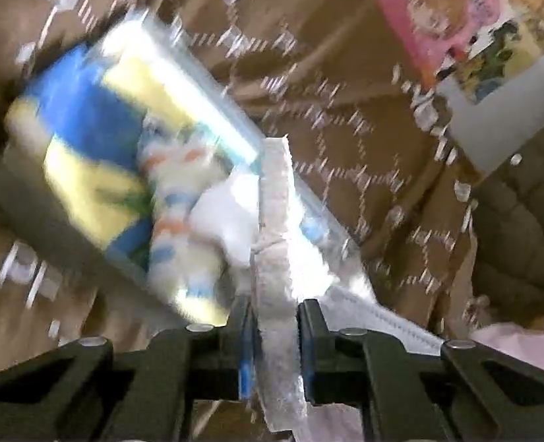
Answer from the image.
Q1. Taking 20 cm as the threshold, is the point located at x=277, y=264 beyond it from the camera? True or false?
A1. False.

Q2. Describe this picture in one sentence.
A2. A dark gripper with a pale, rough strip in front of it is over a brown patterned cloth, with a blurry box holding yellow, blue and white things behind it.

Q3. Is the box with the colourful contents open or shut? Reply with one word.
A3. Open

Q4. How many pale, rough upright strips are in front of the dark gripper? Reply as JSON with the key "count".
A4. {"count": 1}

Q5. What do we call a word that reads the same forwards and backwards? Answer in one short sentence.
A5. It is called a palindrome.

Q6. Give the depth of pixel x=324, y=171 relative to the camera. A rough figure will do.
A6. 60 cm.

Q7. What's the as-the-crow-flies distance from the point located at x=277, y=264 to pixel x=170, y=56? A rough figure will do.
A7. 34 cm.

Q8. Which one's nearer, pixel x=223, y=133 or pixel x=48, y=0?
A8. Pixel x=48, y=0.

